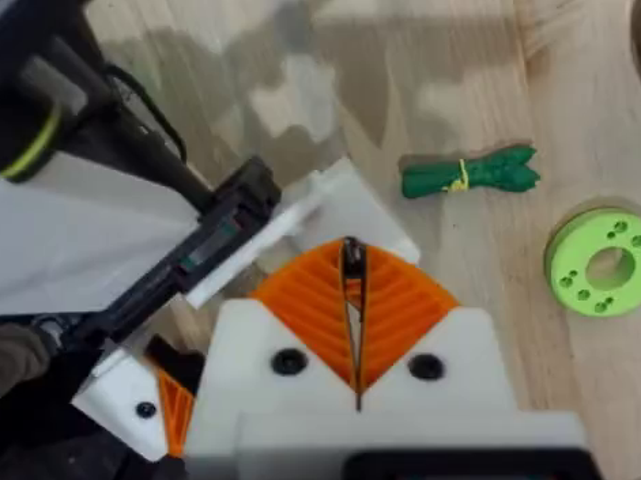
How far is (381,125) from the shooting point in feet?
1.207

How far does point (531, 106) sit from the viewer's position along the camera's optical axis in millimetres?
355

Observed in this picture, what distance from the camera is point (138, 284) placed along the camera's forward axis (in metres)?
0.205

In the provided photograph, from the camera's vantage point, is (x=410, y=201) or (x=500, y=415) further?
(x=410, y=201)

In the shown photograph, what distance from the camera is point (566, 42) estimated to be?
33.8 cm

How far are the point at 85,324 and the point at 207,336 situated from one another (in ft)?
0.786

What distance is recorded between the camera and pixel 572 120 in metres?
0.357

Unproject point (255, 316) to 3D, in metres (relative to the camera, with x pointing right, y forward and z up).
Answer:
(-0.018, 0.138, -0.021)

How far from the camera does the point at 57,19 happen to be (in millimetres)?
84

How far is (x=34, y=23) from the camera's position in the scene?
0.082 m

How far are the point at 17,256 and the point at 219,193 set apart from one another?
8.8 cm

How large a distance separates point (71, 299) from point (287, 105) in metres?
0.230

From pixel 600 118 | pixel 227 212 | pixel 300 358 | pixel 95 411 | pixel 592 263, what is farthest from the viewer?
pixel 592 263

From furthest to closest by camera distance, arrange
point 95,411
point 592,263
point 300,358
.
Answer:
point 592,263 → point 95,411 → point 300,358

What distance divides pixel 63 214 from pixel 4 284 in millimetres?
31

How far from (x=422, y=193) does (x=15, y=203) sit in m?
0.279

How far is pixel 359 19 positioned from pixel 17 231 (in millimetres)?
279

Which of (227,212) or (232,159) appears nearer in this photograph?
(227,212)

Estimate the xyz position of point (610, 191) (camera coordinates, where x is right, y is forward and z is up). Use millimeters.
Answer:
(224, 374, 38)

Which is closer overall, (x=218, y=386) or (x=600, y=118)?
(x=218, y=386)

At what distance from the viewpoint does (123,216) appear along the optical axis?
0.160 m

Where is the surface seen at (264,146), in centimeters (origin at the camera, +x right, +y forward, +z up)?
(-4.2, 38.0, 7.2)

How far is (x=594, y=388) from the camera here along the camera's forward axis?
0.438m
